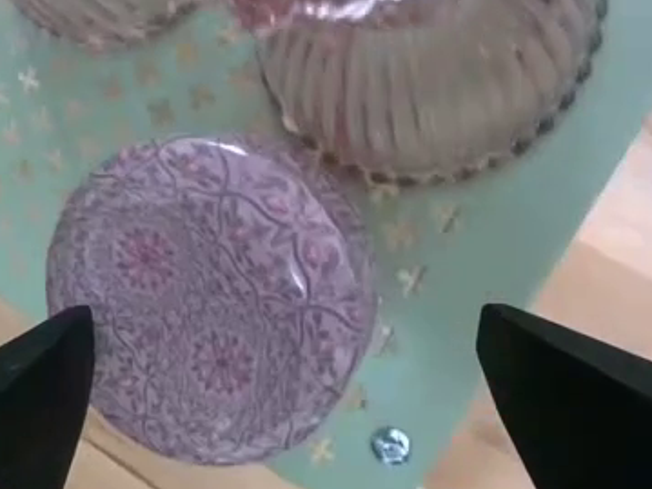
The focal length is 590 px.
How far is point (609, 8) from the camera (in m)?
0.112
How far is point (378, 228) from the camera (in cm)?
13.1
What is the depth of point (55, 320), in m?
0.098
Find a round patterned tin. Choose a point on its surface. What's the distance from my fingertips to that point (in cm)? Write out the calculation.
Where the fingertips would meet: pixel (304, 340), depth ≈ 10.9 cm
Round patterned tin: pixel (209, 251), depth ≈ 10.0 cm
Ahead = object depth − fingertip depth = 10.0 − 10.9 = -0.9 cm
Right of the fingertips ≈ -1.7 cm
Down from the fingertips ≈ -1.6 cm
Straight-line distance = √(ahead² + right² + down²) = √((-0.9)² + (-1.7)² + (-1.6)²) = 2.5 cm
